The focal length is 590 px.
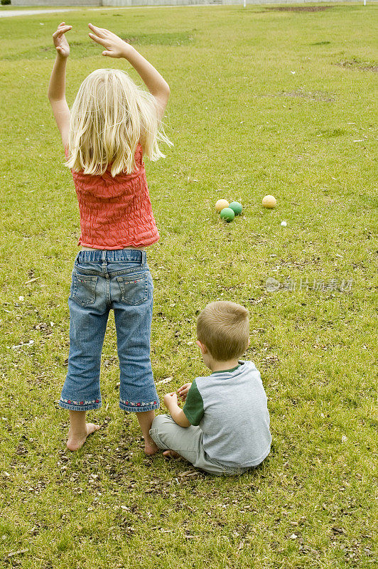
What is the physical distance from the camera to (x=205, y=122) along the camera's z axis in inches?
373

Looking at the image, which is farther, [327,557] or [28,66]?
[28,66]

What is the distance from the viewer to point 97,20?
2308cm

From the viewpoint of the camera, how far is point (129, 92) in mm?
2576

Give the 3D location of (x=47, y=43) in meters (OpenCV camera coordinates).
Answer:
(-4.22, -7.16, 17.53)

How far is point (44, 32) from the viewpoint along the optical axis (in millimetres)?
20688

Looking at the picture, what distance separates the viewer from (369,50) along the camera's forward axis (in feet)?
46.1

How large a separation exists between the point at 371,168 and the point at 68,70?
8.60 metres

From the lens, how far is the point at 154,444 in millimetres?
3162

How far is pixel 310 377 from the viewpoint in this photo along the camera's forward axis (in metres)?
3.68

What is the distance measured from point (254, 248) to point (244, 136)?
3741 millimetres

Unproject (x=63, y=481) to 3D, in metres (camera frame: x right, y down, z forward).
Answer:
(-0.64, 1.00, 2.99)

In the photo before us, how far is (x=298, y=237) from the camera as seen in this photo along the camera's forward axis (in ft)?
18.2

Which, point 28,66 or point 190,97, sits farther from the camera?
point 28,66

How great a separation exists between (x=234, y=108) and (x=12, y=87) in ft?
16.4

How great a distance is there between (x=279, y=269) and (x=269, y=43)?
1258 centimetres

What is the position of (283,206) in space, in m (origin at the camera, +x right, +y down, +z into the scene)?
(1.00, -0.82, 6.19)

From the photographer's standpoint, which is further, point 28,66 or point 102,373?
point 28,66

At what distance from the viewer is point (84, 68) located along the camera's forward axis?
13.4 m

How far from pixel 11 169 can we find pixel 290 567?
652cm

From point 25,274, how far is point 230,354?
9.06 feet

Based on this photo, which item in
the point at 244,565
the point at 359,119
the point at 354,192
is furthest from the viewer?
the point at 359,119

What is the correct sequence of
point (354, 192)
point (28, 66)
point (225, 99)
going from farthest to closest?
point (28, 66)
point (225, 99)
point (354, 192)
